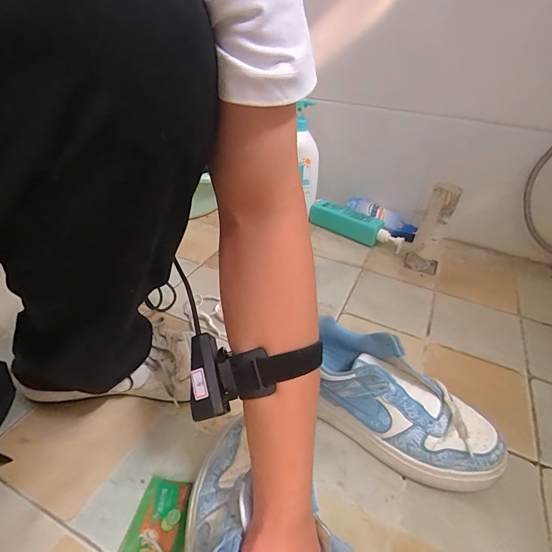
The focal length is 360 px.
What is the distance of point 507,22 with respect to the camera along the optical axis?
686 mm

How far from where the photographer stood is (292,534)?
268 millimetres

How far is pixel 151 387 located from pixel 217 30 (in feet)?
1.324

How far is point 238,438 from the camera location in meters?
0.385

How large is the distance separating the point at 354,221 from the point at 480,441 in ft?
1.858

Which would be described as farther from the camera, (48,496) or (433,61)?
(433,61)

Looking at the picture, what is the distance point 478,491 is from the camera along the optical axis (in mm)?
413

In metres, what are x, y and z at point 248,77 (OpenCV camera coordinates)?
(-0.016, -0.113, 0.204)

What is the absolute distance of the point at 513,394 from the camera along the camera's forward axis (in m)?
0.541

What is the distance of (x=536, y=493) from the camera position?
433 millimetres

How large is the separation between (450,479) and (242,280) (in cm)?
34.2

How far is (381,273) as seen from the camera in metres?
0.778

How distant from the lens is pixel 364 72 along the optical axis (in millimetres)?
1010

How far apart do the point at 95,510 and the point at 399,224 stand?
2.613 ft

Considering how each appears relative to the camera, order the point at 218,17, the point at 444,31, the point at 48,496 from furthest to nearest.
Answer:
the point at 444,31 > the point at 48,496 > the point at 218,17

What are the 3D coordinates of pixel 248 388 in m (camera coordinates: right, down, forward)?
(-0.021, 0.086, 0.275)

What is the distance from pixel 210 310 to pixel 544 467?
0.523 meters

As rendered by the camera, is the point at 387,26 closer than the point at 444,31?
No

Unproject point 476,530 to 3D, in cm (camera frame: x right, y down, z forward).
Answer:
(22.0, 27.8, 39.3)

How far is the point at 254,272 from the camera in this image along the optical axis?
0.902 ft

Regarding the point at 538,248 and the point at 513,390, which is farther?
the point at 538,248

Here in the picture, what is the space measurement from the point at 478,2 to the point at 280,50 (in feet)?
2.819

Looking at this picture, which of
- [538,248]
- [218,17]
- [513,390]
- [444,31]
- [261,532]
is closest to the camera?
[218,17]
